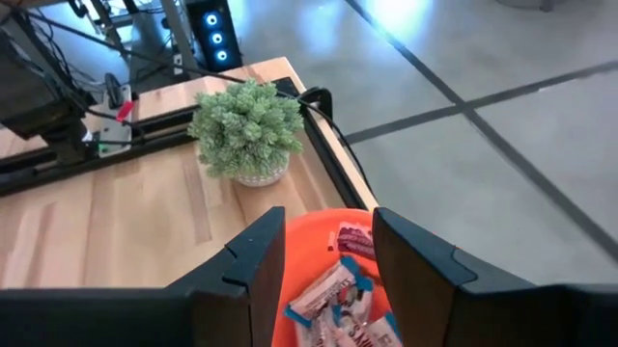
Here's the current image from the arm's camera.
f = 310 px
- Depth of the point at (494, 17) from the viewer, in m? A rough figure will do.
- It's 2.52 meters away.
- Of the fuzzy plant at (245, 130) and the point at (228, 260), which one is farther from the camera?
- The fuzzy plant at (245, 130), it's more distant.
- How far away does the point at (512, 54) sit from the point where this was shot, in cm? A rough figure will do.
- The camera is 216 centimeters from the point at (512, 54).
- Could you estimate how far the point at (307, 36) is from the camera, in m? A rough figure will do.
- Depth: 2.52 meters.
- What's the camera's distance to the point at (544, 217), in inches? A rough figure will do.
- 52 inches, roughly.
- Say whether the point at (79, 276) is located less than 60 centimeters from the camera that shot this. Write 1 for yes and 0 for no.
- 1
